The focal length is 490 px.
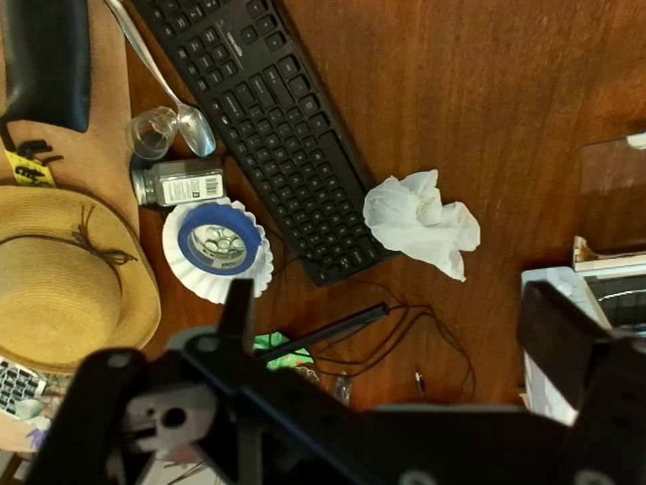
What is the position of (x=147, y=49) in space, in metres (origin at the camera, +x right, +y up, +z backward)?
(-0.200, 0.220, -0.551)

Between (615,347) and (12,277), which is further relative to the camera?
(12,277)

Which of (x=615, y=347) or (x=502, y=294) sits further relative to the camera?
(x=502, y=294)

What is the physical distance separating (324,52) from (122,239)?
15.04 inches

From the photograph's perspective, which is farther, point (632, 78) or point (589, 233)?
point (589, 233)

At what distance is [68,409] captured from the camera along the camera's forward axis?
3.55 inches

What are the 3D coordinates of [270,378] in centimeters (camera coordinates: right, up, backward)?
(-1.0, -2.6, -9.5)

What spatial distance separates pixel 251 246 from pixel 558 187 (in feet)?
1.267

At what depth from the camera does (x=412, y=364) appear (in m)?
0.800

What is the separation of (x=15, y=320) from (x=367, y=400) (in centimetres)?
55.8

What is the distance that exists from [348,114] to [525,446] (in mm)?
528

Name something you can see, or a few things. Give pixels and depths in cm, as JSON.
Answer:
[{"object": "black keyboard", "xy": [277, 138], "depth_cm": 58.2}, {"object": "tissue", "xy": [421, 219], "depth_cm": 62.2}]

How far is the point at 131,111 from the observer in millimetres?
599

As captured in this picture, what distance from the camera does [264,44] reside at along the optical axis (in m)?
0.530

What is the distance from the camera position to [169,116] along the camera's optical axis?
572 millimetres

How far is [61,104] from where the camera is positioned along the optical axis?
567 mm

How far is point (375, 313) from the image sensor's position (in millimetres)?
719

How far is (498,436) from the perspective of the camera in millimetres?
91
